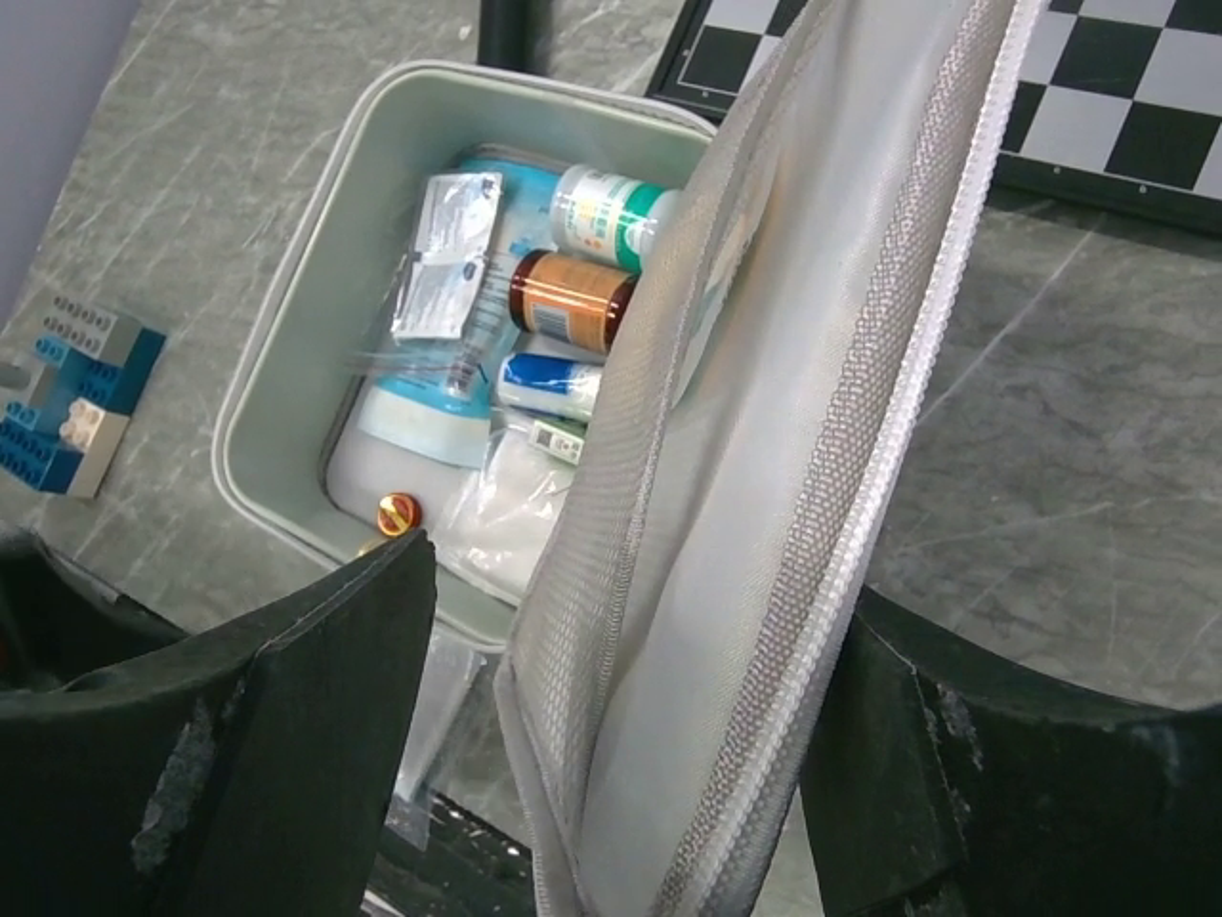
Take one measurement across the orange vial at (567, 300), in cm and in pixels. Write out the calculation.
True size ≈ 4.0 cm
Edge pixels: (556, 336), (580, 260)
Apparent size = sqrt((580 - 556)^2 + (336 - 260)^2) = 80 px
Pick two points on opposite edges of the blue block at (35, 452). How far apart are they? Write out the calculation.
True size ≈ 3.4 cm
Edge pixels: (23, 481), (44, 434)
Apparent size = sqrt((44 - 23)^2 + (481 - 434)^2) = 51 px
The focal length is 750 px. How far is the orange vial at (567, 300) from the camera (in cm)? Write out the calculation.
Depth = focal length * true size / apparent size = 750 * 4.0 / 80 = 37.5 cm
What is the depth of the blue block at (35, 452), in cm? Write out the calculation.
Depth = focal length * true size / apparent size = 750 * 3.4 / 51 = 50.0 cm
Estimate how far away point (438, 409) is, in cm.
42.1
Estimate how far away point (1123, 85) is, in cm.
33.2
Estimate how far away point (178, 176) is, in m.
0.56
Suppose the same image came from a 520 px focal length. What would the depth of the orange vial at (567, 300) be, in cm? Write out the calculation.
Depth = focal length * true size / apparent size = 520 * 4.0 / 80 = 26.0 cm
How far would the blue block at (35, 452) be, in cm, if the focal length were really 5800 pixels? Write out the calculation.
Depth = focal length * true size / apparent size = 5800 * 3.4 / 51 = 386.7 cm
